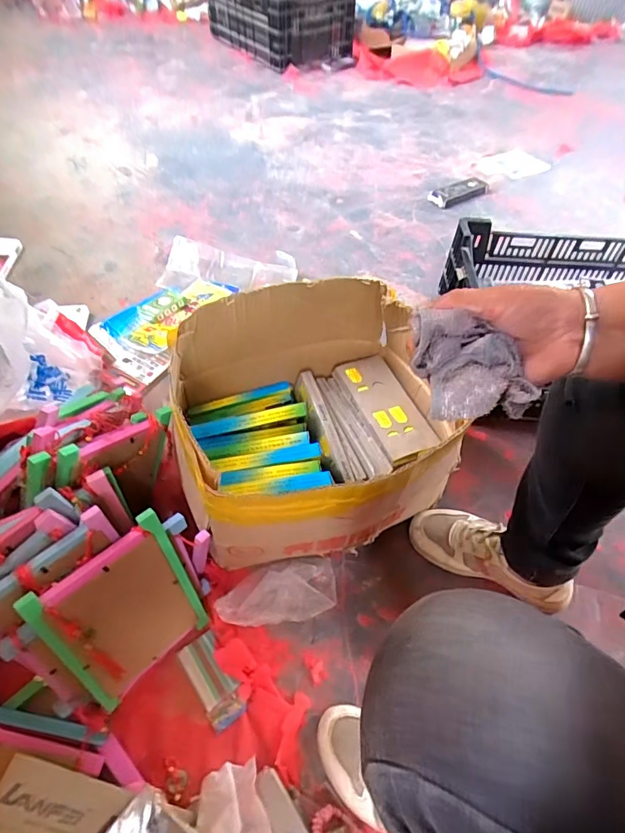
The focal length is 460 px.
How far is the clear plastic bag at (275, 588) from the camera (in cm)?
63.9
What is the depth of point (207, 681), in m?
0.587
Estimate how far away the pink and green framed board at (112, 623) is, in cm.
53.7
